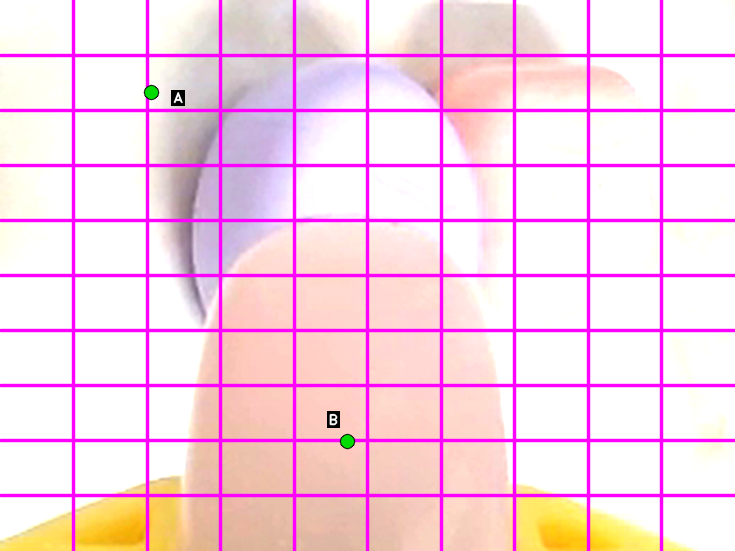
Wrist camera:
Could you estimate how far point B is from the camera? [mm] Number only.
64

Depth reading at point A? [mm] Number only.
147

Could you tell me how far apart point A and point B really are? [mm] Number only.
94

